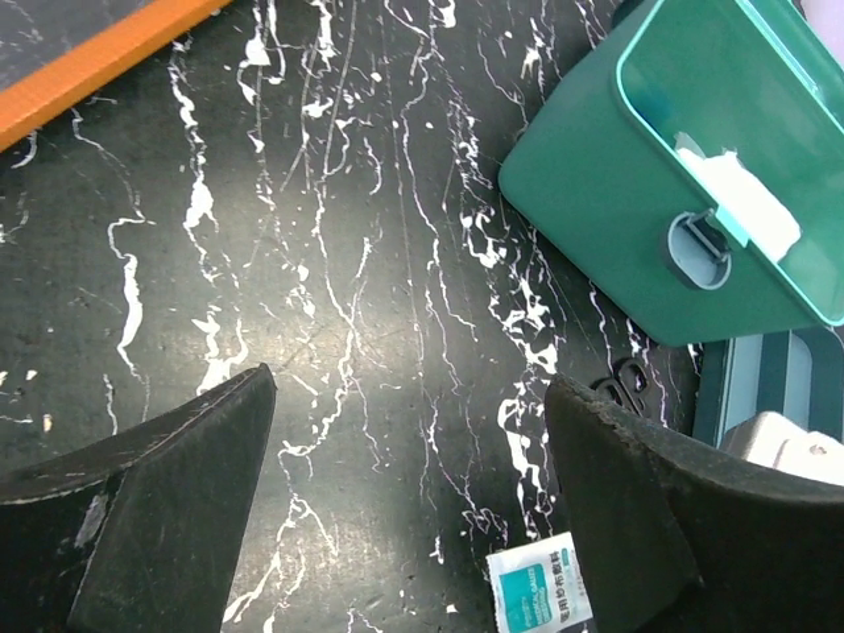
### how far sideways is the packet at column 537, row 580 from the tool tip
Right: 3.2 inches.

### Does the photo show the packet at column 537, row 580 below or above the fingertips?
Below.

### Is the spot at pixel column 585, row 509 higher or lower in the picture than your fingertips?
Lower.

